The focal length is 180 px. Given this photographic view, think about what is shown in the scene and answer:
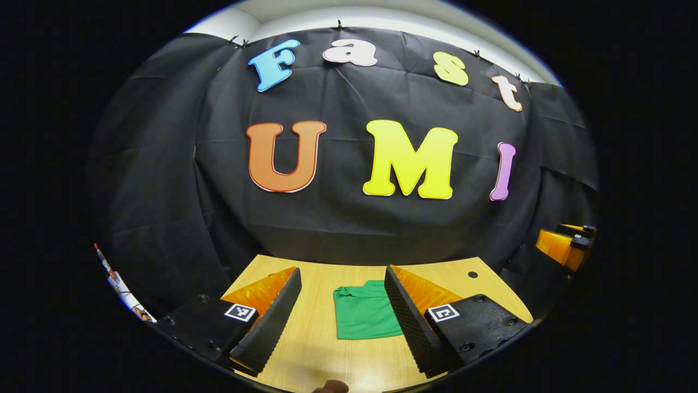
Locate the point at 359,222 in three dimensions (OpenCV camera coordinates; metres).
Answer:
(0.041, 0.084, 0.581)

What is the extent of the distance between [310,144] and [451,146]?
18.12 inches

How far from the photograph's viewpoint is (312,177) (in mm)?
532

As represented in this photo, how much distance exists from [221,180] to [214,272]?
1.509 ft

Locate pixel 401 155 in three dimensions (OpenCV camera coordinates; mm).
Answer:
(166, -156, 504)

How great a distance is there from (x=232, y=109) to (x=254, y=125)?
127 mm

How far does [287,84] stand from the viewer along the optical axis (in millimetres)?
421

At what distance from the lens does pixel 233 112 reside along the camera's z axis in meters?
0.43

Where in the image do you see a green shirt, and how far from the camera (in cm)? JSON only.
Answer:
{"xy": [364, 312], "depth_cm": 42.4}

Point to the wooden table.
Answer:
(322, 349)

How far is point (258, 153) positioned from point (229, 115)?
0.674 ft

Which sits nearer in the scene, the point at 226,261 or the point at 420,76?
the point at 420,76

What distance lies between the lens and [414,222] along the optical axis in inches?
22.56

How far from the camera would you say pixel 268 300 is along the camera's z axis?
0.08 meters

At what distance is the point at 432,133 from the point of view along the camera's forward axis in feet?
1.57

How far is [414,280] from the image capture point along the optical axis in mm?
110

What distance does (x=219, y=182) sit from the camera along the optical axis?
1.650 feet
